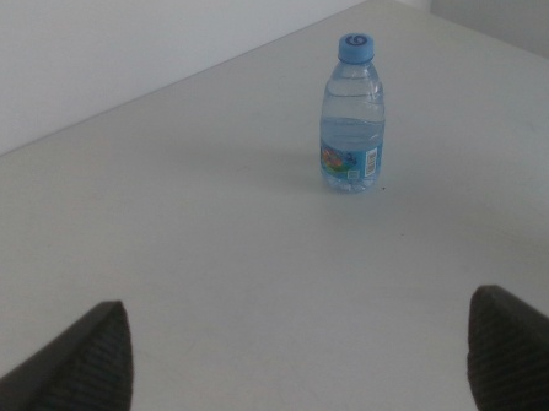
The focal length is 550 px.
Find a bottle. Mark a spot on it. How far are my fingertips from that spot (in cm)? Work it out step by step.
Where the fingertips would meet: pixel (311, 325), depth ≈ 11.9 cm
Bottle: pixel (354, 109), depth ≈ 51.6 cm
Ahead = object depth − fingertip depth = 51.6 − 11.9 = 39.7 cm
Right of the fingertips ≈ 5.3 cm
Down from the fingertips ≈ -10.5 cm
Distance = √(ahead² + right² + down²) = √(39.7² + 5.3² + (-10.5)²) = 41.4 cm
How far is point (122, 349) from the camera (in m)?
0.109
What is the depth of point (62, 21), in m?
0.620
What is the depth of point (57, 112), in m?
0.675
